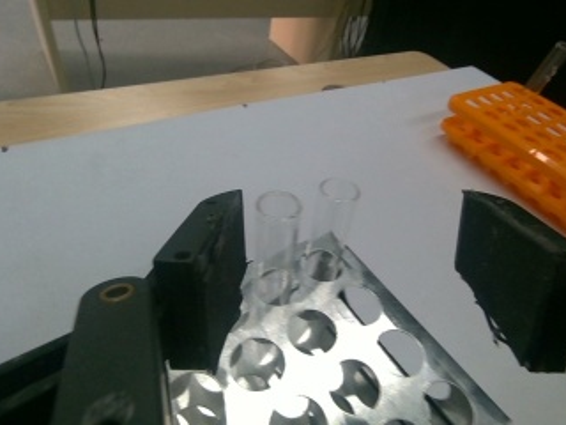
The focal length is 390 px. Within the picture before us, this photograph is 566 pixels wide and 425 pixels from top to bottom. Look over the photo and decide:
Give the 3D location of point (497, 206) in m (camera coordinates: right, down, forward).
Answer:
(0.050, -0.001, 0.085)

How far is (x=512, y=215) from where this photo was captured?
0.264 ft

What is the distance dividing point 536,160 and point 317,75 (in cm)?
29.6

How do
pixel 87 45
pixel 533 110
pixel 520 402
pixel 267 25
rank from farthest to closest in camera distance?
pixel 267 25
pixel 87 45
pixel 533 110
pixel 520 402

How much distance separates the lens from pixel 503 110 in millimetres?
368

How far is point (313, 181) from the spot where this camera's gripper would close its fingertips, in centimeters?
21.1

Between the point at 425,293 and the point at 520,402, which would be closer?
the point at 520,402

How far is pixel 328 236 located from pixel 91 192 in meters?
0.197

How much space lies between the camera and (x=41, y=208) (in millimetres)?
260

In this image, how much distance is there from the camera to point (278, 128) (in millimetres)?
368

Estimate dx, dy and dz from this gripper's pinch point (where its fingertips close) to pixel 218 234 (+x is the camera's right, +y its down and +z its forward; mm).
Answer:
(-32, 3, -28)

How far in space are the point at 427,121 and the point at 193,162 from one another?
265mm

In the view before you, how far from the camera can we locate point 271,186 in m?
0.308

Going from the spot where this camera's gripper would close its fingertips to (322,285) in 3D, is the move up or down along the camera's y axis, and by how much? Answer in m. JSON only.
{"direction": "down", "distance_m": 0.028}

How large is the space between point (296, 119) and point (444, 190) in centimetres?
15.9

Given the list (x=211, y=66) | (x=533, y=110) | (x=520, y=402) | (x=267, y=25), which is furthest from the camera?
(x=267, y=25)

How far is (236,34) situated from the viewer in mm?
2191

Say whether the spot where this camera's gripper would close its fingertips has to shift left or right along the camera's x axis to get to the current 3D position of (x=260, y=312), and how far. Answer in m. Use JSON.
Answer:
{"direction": "left", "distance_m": 0.027}

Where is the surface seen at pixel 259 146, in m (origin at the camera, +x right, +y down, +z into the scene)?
(-0.021, -0.059, 0.344)

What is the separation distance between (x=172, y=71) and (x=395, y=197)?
1.700 m

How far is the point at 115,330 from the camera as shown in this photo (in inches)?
2.41

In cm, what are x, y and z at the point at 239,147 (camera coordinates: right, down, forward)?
(-3.7, -5.6, 33.8)

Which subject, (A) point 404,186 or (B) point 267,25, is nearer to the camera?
(A) point 404,186

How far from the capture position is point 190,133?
34.2 cm

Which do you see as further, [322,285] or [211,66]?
[211,66]

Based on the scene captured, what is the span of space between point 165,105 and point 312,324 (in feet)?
1.081

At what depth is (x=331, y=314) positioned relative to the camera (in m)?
0.147
